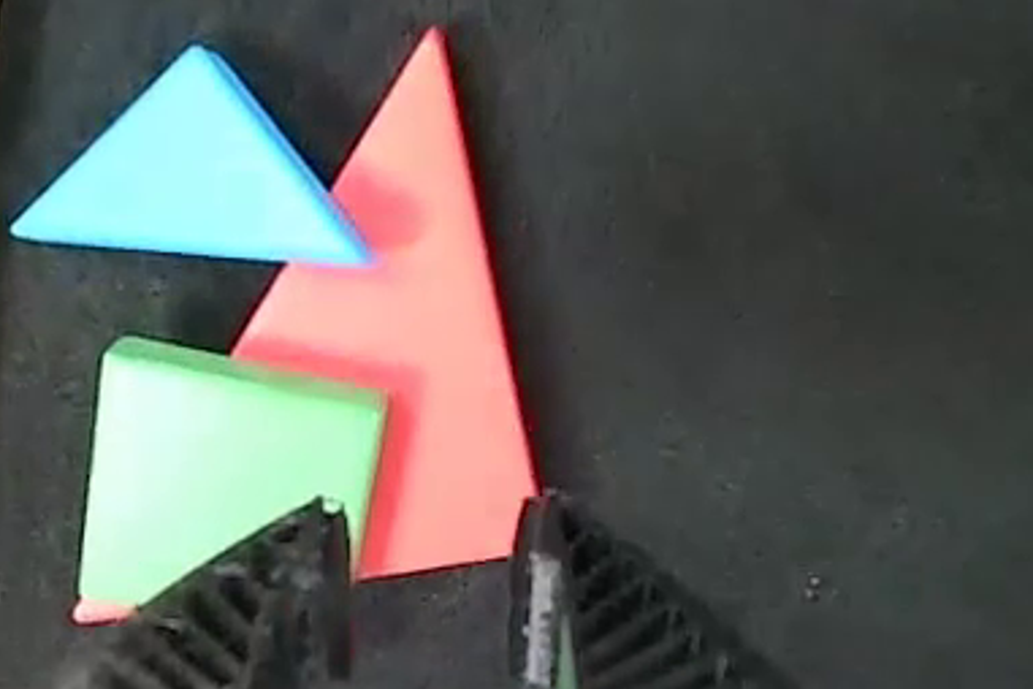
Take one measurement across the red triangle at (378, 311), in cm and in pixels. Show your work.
True span ≈ 3.4 cm
Edge pixels: (240, 340), (492, 288)
Span in pixels = √((492 − 240)² + (340 − 288)²) = 257 px
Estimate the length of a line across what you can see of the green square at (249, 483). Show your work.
True span ≈ 3.6 cm
Edge pixels: (93, 466), (367, 497)
Span in pixels = √((367 − 93)² + (497 − 466)²) = 276 px
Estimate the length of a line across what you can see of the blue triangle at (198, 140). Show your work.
True span ≈ 2.5 cm
Edge pixels: (190, 254), (206, 49)
Span in pixels = √((206 − 190)² + (254 − 49)²) = 206 px
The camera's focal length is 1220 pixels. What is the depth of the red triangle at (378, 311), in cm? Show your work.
Depth = focal length × true span ÷ span in pixels = 1220 × 3.4 ÷ 257 = 16.1 cm
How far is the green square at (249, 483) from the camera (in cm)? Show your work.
Depth = focal length × true span ÷ span in pixels = 1220 × 3.6 ÷ 276 = 15.9 cm
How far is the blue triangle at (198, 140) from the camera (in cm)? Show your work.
Depth = focal length × true span ÷ span in pixels = 1220 × 2.5 ÷ 206 = 14.8 cm
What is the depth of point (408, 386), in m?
0.163
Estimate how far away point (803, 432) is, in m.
0.168
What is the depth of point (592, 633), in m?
0.110
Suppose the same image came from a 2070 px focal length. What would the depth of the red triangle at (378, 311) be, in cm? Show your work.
Depth = focal length × true span ÷ span in pixels = 2070 × 3.4 ÷ 257 = 27.4 cm
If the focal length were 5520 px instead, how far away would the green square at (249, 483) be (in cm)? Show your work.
Depth = focal length × true span ÷ span in pixels = 5520 × 3.6 ÷ 276 = 72.0 cm
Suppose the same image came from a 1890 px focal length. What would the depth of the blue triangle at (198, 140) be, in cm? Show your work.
Depth = focal length × true span ÷ span in pixels = 1890 × 2.5 ÷ 206 = 22.9 cm
